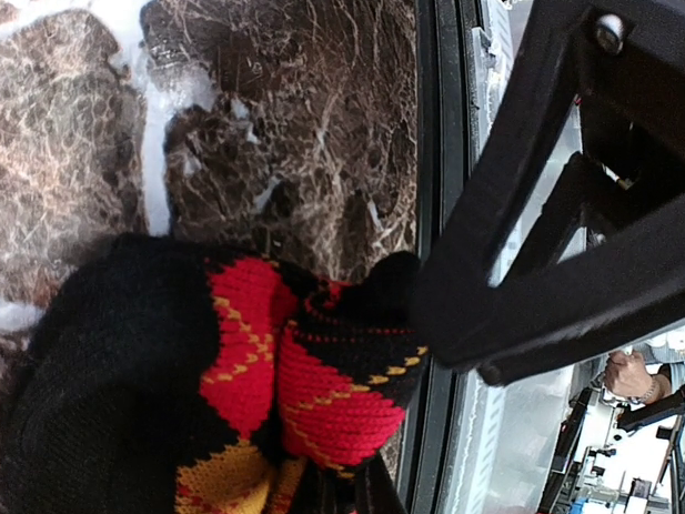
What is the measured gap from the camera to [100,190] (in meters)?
0.062

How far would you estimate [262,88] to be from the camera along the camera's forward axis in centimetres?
8.8

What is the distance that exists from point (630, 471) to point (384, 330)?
3.388m

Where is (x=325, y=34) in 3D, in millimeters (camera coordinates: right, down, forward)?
(-5, -68, 103)

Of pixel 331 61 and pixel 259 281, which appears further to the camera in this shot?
pixel 331 61

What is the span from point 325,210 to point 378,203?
25mm

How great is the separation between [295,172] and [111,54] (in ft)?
0.180

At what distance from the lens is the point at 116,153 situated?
64mm

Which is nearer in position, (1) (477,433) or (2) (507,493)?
(1) (477,433)

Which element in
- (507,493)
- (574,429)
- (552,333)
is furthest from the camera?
(574,429)

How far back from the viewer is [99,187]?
62mm

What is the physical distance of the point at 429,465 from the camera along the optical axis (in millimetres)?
166

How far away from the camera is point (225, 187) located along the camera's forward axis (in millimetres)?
83

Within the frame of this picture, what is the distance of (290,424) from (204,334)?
0.030 metres

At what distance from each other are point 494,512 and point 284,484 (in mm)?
304

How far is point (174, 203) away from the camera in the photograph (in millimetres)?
74

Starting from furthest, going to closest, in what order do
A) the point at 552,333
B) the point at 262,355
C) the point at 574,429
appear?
the point at 574,429
the point at 262,355
the point at 552,333

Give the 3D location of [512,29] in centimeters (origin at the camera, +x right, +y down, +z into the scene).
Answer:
(13.1, -17.4, 23.7)

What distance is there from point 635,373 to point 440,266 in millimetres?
855

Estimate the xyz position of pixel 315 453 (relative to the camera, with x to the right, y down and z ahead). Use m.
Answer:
(-0.006, 0.042, 0.074)

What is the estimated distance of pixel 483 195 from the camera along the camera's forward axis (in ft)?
0.200

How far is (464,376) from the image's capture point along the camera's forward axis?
0.186 meters

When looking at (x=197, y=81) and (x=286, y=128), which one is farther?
(x=286, y=128)
